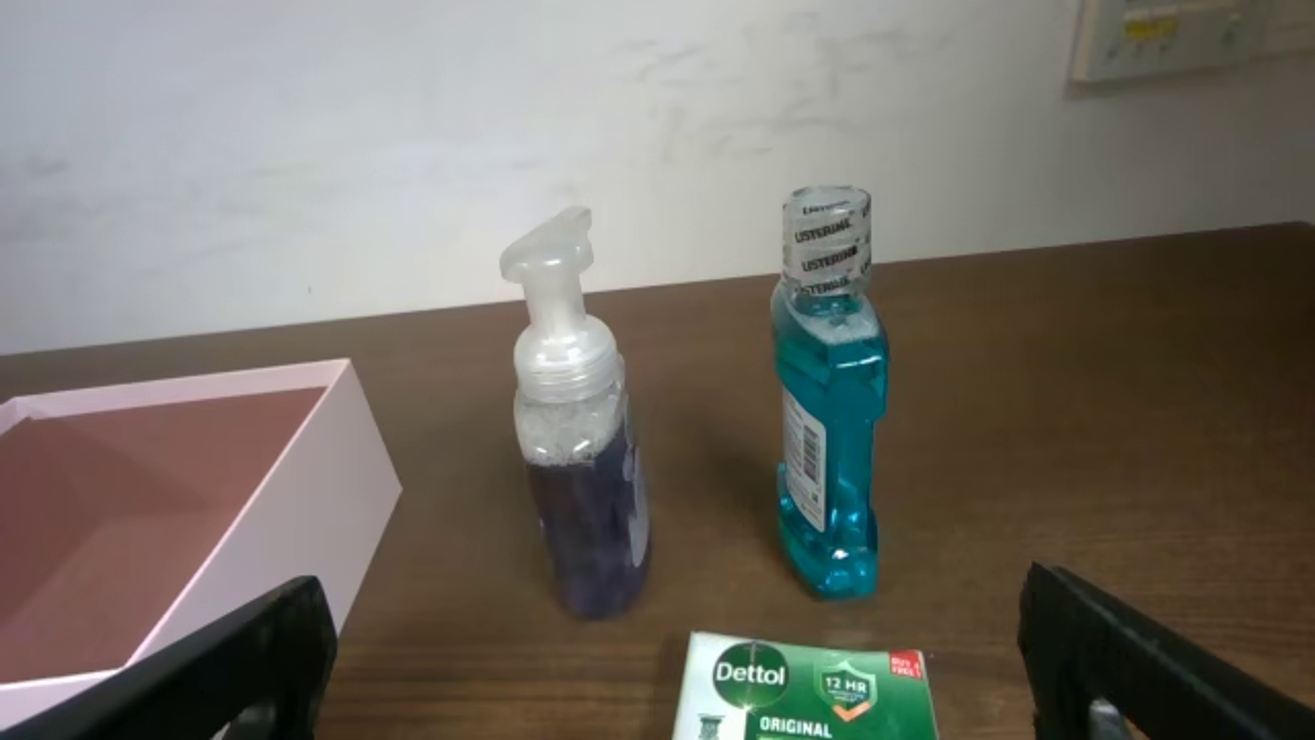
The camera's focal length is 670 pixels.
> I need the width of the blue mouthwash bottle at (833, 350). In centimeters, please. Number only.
4.0
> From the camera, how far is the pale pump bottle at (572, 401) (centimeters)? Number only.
25.4
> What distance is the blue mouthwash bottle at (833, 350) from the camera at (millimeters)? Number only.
233
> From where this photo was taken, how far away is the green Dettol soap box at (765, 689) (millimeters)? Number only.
233
